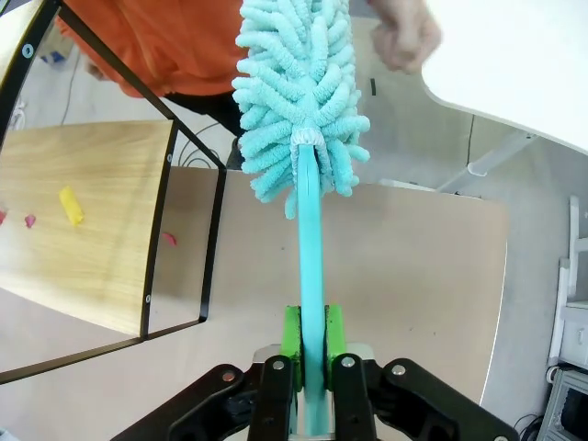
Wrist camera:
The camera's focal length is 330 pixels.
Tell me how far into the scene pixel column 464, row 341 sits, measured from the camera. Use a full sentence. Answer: Along the camera's viewing axis, pixel column 464, row 341 is 38.0 centimeters out.
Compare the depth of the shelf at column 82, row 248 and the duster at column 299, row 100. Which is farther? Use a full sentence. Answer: Of the shelf at column 82, row 248 and the duster at column 299, row 100, the one sitting further away is the shelf.
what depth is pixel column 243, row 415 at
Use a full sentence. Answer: Pixel column 243, row 415 has a depth from the camera of 10.0 centimeters.
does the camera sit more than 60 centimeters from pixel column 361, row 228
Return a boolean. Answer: false
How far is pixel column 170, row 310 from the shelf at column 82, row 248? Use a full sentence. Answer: The distance separating pixel column 170, row 310 and the shelf at column 82, row 248 is roughly 17.9 centimeters.
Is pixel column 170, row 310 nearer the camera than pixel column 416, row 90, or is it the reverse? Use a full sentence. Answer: Between pixel column 170, row 310 and pixel column 416, row 90, the one more in the foreground is pixel column 170, row 310.
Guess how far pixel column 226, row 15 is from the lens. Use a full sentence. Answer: Relative to the camera, pixel column 226, row 15 sits at a depth of 42.6 centimeters.
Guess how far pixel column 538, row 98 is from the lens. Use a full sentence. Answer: Pixel column 538, row 98 appears at a camera distance of 41.6 centimeters.
